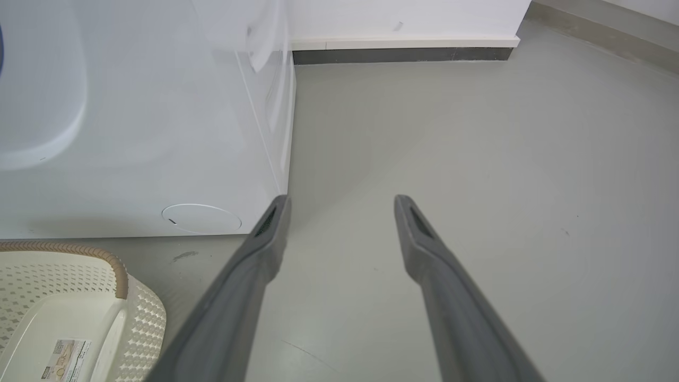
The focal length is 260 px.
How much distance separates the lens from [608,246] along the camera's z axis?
471 mm

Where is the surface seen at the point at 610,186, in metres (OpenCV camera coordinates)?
(0.600, -0.002, 0.550)

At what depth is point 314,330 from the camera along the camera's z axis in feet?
1.319

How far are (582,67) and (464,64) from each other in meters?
0.399

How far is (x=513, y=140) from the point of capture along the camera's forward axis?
0.635m

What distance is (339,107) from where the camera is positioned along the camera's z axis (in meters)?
0.714

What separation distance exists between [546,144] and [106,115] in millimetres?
820

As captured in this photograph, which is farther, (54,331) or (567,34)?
(567,34)

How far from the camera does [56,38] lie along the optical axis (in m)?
0.193

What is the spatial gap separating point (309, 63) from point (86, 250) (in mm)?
745

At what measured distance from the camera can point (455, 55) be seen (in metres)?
0.823

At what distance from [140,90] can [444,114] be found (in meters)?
0.665

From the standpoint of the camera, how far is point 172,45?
0.187 m

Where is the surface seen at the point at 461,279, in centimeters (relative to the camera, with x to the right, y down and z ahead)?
(3.4, 2.6, 7.2)

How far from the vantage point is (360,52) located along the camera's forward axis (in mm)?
816

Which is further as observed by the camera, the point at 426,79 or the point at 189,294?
the point at 426,79

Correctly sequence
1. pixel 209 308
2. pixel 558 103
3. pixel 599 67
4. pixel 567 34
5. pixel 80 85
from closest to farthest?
pixel 209 308
pixel 80 85
pixel 558 103
pixel 599 67
pixel 567 34

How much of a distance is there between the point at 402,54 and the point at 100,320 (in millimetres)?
951

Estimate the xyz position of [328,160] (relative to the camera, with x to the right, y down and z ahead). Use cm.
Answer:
(-2.1, -6.3, 60.6)

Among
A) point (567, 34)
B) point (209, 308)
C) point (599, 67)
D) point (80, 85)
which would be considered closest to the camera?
point (209, 308)

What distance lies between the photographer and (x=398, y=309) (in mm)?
418

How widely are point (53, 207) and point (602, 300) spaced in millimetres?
872

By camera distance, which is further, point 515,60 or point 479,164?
point 515,60
